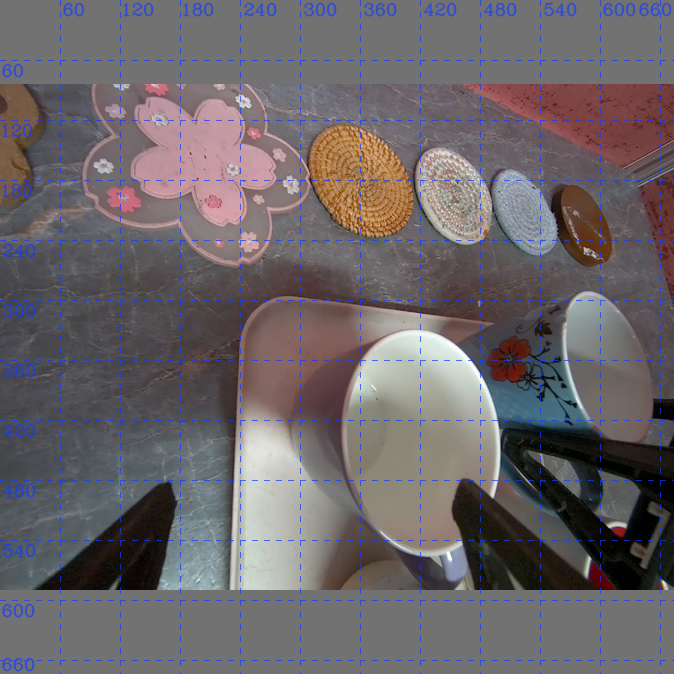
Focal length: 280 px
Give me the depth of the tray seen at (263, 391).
about 184 millimetres

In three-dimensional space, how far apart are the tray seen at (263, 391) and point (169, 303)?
about 79 millimetres

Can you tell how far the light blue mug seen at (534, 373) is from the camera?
about 173 millimetres

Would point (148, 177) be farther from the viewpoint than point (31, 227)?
yes

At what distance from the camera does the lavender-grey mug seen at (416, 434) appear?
about 186 millimetres

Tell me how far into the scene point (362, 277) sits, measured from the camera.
about 245 millimetres

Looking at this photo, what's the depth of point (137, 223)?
about 170 millimetres

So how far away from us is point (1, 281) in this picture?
about 137 millimetres

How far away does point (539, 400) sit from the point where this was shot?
about 174 millimetres

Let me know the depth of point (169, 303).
about 172 millimetres

